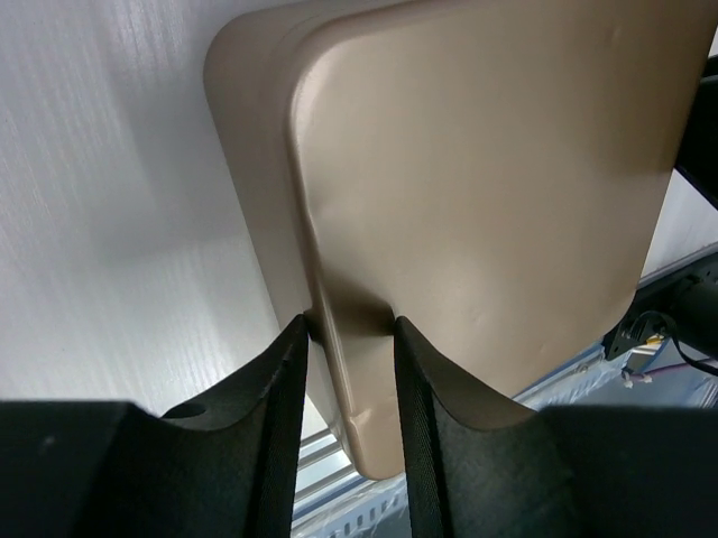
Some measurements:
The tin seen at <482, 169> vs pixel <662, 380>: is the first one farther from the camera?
no
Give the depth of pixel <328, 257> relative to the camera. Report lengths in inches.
4.7 inches
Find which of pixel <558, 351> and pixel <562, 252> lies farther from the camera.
pixel <558, 351>
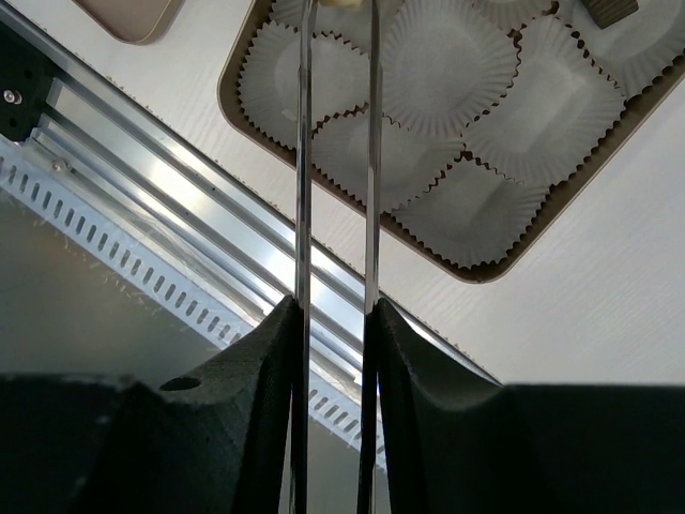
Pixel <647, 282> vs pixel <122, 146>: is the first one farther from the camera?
no
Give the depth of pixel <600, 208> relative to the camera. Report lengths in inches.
9.9 inches
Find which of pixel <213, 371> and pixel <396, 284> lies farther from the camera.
pixel <396, 284>
